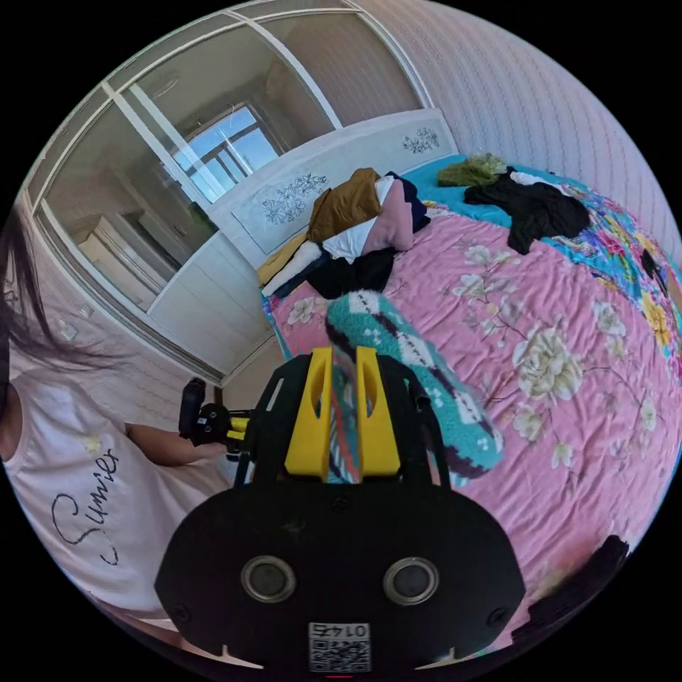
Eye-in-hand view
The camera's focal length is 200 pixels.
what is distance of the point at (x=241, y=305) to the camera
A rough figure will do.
approximately 54 in
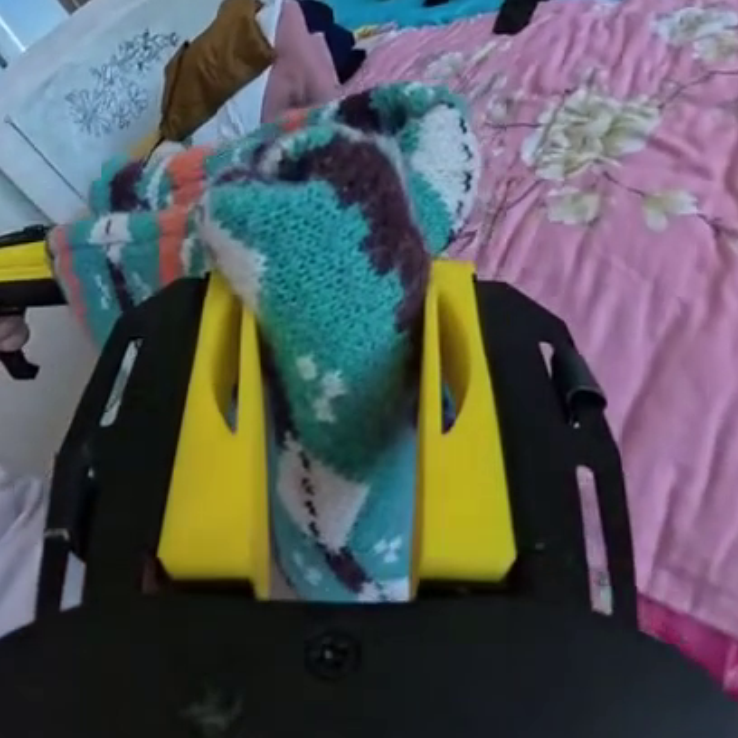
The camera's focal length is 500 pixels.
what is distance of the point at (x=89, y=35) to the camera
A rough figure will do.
approximately 44 in
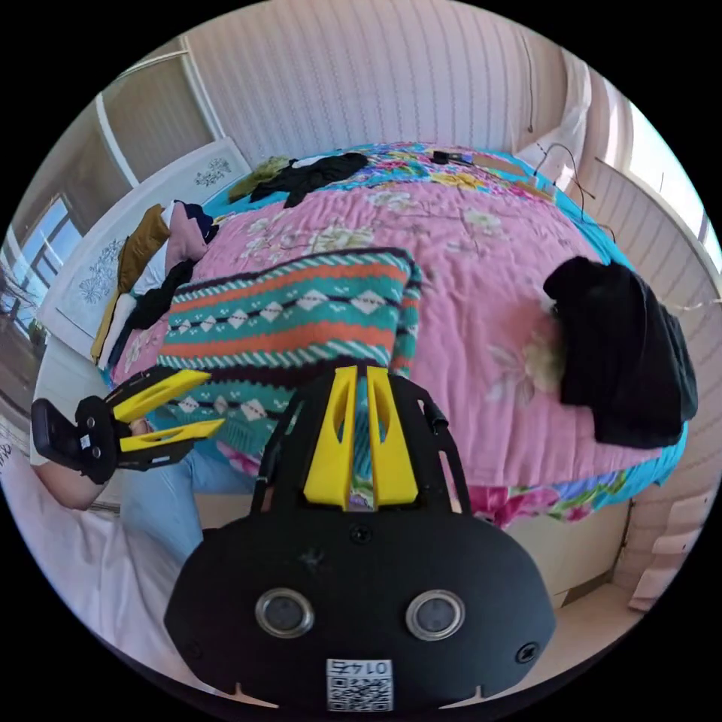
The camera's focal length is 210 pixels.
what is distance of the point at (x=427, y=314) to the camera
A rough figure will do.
approximately 12 in
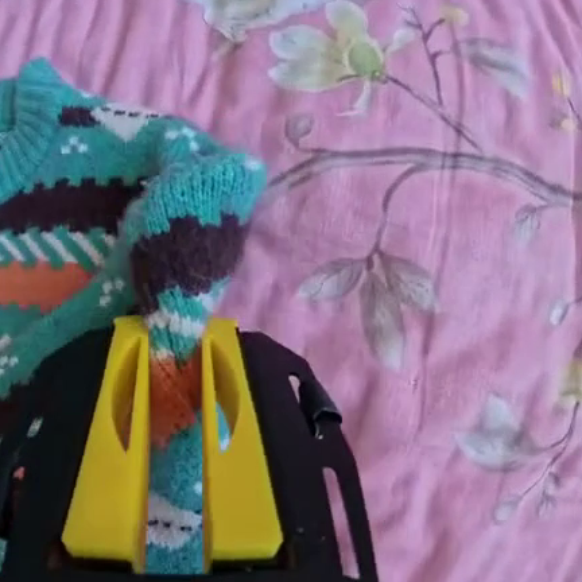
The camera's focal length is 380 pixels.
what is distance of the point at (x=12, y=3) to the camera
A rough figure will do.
approximately 9 in
